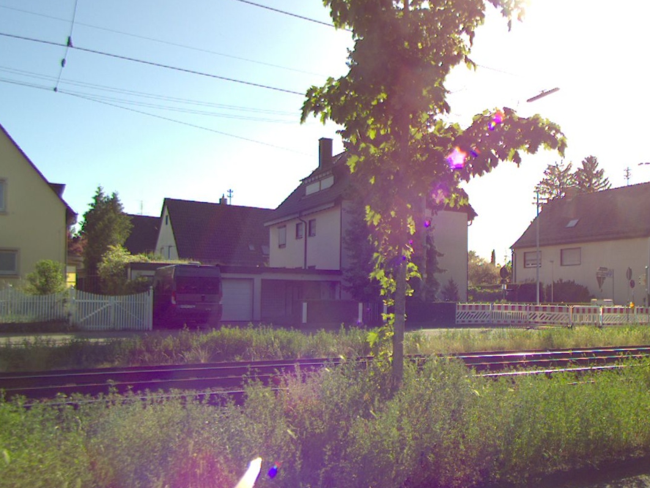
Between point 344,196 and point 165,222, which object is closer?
point 344,196

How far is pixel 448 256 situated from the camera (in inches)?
1452

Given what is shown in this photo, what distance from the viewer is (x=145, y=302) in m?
23.4

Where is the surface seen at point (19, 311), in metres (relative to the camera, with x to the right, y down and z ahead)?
(-10.41, 2.27, 21.57)

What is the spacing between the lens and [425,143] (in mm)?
6035

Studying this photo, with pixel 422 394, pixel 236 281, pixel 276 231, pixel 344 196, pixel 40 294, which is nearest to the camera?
pixel 422 394

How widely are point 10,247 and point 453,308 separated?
2005 centimetres

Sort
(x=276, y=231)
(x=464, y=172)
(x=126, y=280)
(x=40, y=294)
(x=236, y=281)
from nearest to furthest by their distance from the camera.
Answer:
(x=464, y=172) < (x=40, y=294) < (x=126, y=280) < (x=236, y=281) < (x=276, y=231)

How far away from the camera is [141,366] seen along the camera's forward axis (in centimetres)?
1182

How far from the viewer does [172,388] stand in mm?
9663

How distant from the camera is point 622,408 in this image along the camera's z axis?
5.34 metres

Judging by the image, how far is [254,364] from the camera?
1198 cm

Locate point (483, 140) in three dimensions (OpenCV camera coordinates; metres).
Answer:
(1.52, -0.95, 5.72)

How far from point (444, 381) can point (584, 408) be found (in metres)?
1.31

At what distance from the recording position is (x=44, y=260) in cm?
2748

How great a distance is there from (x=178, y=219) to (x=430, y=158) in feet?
168

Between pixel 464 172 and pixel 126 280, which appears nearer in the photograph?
pixel 464 172

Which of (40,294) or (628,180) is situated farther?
(628,180)

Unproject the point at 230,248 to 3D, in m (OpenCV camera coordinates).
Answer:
(-8.29, 0.42, 54.90)

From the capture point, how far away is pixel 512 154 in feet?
18.6

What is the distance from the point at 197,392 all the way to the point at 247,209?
5073 cm

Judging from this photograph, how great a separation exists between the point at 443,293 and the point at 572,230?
914 inches

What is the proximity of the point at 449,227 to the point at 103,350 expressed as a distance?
27738 mm
